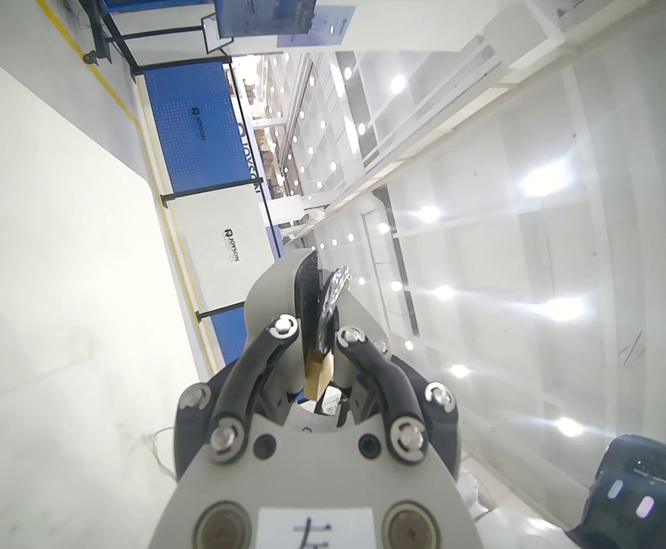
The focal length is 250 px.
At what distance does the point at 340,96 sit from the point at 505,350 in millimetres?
8873

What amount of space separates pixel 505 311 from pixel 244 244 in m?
6.227

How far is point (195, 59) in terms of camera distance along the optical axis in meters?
2.660

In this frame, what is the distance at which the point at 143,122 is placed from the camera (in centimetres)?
262.8

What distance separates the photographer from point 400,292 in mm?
8747

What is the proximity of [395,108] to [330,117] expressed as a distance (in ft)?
9.268

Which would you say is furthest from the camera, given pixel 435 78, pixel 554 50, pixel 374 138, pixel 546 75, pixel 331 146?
pixel 331 146

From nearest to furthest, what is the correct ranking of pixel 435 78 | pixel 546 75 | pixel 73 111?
pixel 73 111, pixel 546 75, pixel 435 78

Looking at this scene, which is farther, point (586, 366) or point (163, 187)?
point (586, 366)

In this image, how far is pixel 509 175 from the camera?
5079 mm

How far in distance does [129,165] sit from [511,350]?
7.972 meters

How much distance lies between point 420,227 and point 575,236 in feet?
11.941

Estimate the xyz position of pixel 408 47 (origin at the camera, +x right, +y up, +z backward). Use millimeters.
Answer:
(1169, 3137, -3247)

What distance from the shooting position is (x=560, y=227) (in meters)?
4.540

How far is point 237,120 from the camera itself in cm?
286.9

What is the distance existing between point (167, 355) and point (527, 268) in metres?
6.755

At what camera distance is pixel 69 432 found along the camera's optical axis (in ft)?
0.662

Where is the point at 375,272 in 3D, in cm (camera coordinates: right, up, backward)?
(200.8, 8.2, -952.4)

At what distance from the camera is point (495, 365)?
6.439 meters

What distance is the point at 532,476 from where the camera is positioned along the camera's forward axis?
6.084 meters

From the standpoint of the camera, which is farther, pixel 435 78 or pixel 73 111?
pixel 435 78

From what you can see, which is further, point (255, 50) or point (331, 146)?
point (331, 146)

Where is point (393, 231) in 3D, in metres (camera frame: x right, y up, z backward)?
(2.365, 1.455, -8.368)
